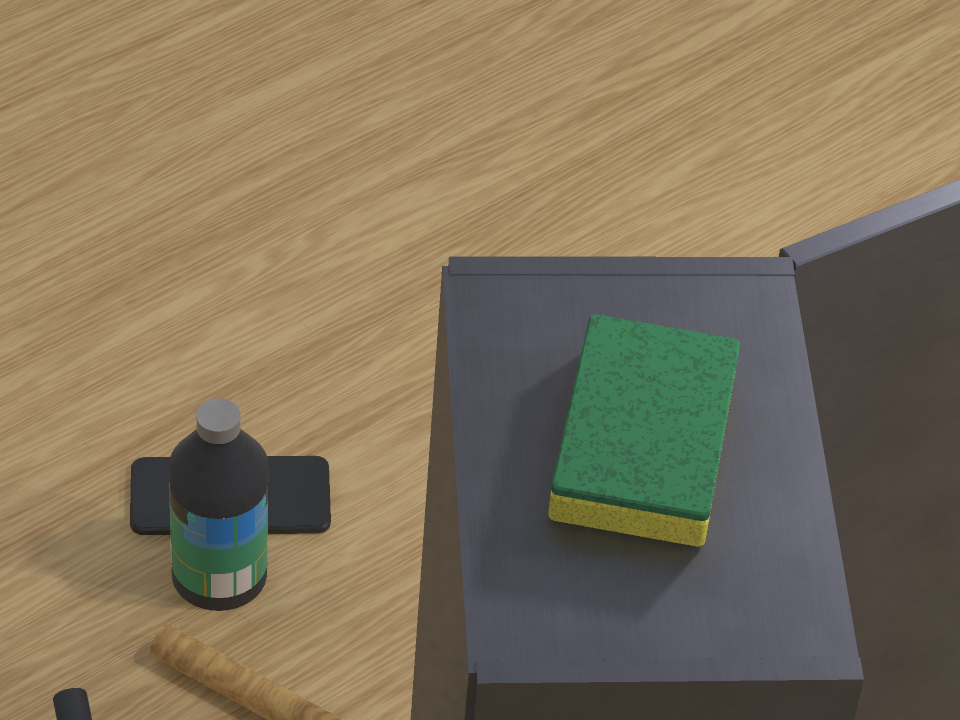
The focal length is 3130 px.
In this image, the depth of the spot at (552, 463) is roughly 1.44 m.
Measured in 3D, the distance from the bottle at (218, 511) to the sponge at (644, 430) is 0.76 m.
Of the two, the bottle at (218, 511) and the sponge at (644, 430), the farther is the bottle.
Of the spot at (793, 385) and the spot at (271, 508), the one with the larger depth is the spot at (271, 508).
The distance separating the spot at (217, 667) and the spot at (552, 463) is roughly 0.77 m.
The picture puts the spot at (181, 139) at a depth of 2.54 m.
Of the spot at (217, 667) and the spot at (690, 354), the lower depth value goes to the spot at (690, 354).
